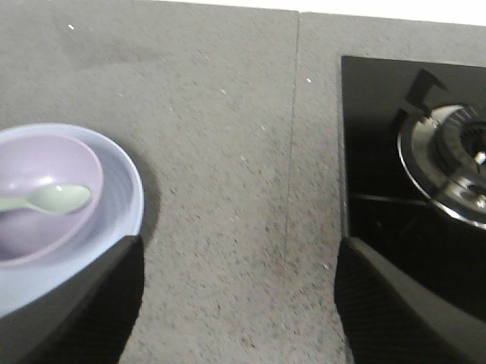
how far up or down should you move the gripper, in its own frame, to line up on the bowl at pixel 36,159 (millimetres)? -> down 55 mm
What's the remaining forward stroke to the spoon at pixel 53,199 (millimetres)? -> approximately 229 mm
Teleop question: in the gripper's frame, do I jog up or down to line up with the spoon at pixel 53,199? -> down
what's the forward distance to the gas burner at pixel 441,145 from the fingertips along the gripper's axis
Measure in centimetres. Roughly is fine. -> approximately 28 cm
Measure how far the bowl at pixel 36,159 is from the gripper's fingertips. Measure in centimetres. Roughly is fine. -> approximately 34 cm
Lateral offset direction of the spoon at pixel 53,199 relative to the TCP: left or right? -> left
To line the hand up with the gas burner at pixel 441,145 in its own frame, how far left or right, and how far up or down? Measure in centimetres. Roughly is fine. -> right 21 cm, down 5 cm
